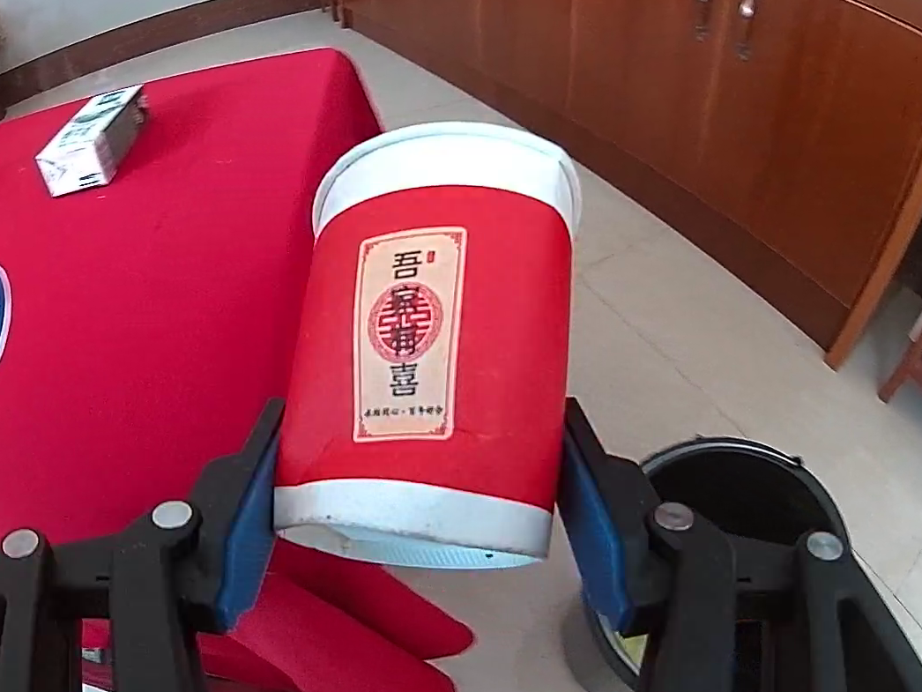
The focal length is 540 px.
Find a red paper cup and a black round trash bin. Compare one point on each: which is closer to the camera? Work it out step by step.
Red paper cup: at (425, 407), depth ≈ 8.6 cm
Black round trash bin: at (758, 491), depth ≈ 39.8 cm
Comparison: 8.6 < 39.8
Closer: red paper cup
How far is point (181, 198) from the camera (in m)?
0.336
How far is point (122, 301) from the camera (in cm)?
26.0
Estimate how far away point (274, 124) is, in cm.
41.3
